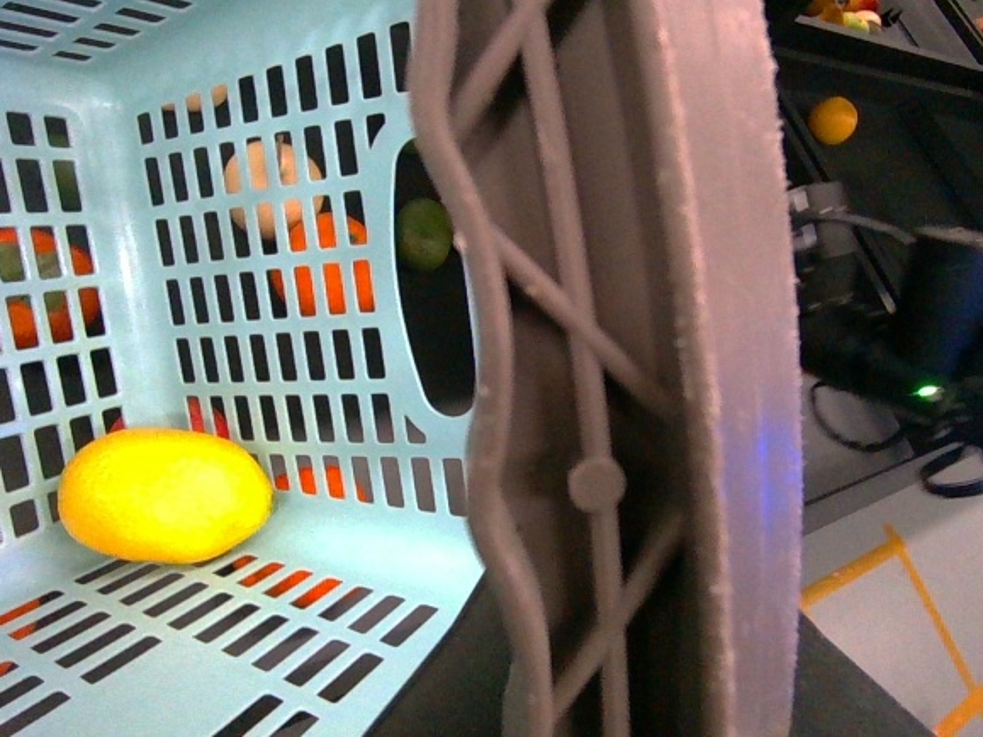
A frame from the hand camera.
1. Edge to edge, how wide is the lemon at (x=148, y=495)?
0.053 metres
